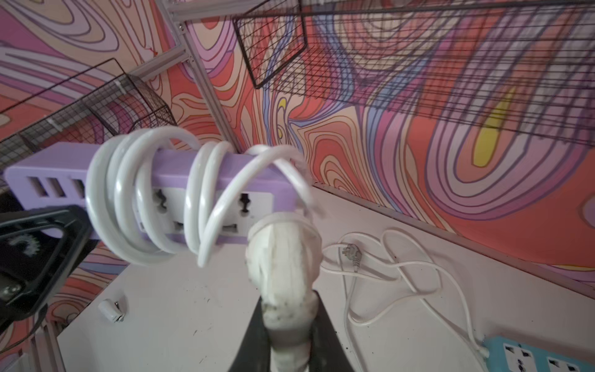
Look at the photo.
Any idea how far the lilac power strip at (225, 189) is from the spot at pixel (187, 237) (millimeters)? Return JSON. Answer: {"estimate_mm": 34}
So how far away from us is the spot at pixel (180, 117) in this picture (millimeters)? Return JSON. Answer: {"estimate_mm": 680}
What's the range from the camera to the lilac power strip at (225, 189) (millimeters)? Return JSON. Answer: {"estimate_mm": 111}
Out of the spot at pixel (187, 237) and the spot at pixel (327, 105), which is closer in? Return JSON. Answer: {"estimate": "spot at pixel (187, 237)"}
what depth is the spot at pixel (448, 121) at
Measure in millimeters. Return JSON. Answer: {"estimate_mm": 372}
